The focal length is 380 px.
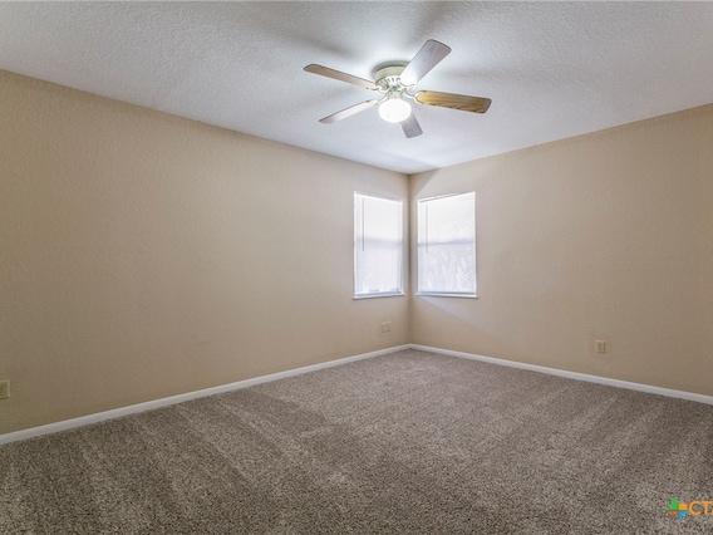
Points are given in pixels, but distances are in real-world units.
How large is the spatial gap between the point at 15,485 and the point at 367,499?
5.77 feet

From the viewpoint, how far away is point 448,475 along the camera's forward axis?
193cm

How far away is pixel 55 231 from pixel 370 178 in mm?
3089

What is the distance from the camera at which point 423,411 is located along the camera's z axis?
2825 millimetres

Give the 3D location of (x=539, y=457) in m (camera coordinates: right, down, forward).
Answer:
(1.03, 1.07, 2.09)

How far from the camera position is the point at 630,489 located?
69.7 inches

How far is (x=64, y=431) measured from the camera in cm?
261

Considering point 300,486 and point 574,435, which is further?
point 574,435

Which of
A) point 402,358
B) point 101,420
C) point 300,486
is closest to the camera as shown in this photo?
point 300,486

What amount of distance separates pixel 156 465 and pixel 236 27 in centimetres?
239

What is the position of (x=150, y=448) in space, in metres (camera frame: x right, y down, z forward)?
(-1.23, 1.08, 2.31)

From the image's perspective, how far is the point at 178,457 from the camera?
2190 millimetres

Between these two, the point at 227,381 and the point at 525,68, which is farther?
the point at 227,381

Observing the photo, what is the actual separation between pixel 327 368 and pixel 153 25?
10.5 ft

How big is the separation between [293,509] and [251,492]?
0.83 feet

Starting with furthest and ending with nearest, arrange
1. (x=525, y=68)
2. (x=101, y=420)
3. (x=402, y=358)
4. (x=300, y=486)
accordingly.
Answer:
(x=402, y=358) → (x=101, y=420) → (x=525, y=68) → (x=300, y=486)

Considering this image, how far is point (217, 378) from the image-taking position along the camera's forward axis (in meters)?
3.38

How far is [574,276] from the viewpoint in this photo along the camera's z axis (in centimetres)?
360

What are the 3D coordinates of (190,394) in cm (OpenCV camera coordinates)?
(-137, 106, 320)

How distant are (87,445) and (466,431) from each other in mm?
2362

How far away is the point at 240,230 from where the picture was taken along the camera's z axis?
3549 mm

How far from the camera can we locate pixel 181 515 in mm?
1679

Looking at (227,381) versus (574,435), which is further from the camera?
(227,381)
